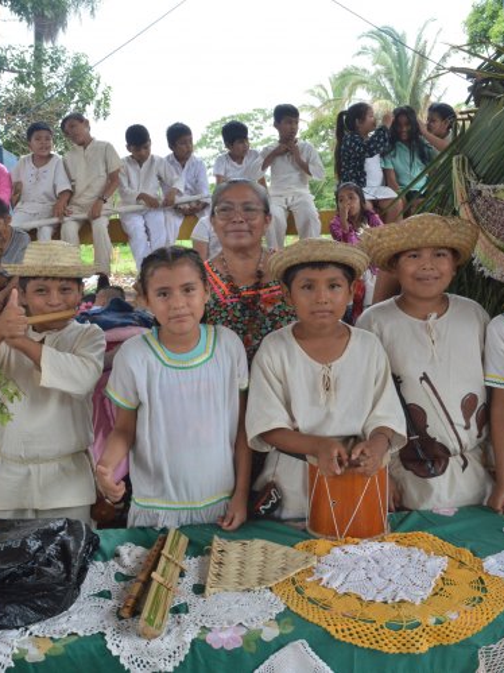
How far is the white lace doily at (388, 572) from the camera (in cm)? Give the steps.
Edge pixels: (317, 558), (435, 585)
Physical size ≈ 30.8 cm
Apparent size = √((435 − 317)² + (585 − 558)²) = 121 px
Focal length ≈ 760 px
Depth = focal length × physical size ÷ apparent size = 760 × 30.8 ÷ 121 = 193.5 cm
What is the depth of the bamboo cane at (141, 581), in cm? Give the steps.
Edge pixels: (162, 533), (125, 619)
Physical size ≈ 23.5 cm
Apparent size = √((162 − 125)² + (619 − 533)²) = 94 px
Depth = focal length × physical size ÷ apparent size = 760 × 23.5 ÷ 94 = 190.0 cm
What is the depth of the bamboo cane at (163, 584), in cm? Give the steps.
Edge pixels: (180, 532), (146, 639)
Physical size ≈ 27.7 cm
Apparent size = √((180 − 146)² + (639 − 532)²) = 112 px
Depth = focal length × physical size ÷ apparent size = 760 × 27.7 ÷ 112 = 188.0 cm
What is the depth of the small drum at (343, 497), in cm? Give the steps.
Edge pixels: (309, 501), (388, 501)
Physical size ≈ 22.9 cm
Apparent size = 388 − 309 = 79 px
Depth = focal length × physical size ÷ apparent size = 760 × 22.9 ÷ 79 = 220.3 cm
